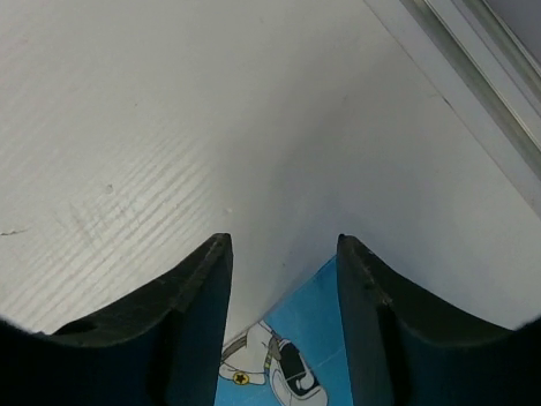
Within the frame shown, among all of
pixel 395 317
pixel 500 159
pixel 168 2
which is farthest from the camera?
pixel 500 159

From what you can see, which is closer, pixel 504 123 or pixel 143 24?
pixel 143 24

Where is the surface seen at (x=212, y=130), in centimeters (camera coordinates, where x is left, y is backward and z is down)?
(2.4, -19.2, -3.1)

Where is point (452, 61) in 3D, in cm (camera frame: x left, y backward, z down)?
(-8.6, -20.9, -6.7)

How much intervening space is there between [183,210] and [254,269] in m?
0.04

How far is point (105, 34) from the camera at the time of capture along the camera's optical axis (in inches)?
7.28

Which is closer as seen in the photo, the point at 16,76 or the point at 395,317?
the point at 395,317

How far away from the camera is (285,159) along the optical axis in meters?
0.20

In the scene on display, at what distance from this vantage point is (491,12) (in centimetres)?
22.5

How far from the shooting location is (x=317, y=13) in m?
0.19

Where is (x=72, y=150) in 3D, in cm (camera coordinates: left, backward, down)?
(8.3, -19.0, -2.2)

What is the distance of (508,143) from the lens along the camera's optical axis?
0.21 meters

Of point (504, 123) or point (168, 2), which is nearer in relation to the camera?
point (168, 2)

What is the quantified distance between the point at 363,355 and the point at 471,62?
0.561ft

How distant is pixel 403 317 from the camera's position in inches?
3.10

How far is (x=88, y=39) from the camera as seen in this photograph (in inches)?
7.27

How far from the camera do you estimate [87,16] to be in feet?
0.60

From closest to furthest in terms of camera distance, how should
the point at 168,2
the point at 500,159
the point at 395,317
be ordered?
the point at 395,317, the point at 168,2, the point at 500,159

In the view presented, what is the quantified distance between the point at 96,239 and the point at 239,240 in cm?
6.1

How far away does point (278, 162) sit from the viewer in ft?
0.64

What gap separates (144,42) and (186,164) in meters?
0.05

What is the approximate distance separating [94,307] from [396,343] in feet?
0.54

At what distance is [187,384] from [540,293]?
188 millimetres
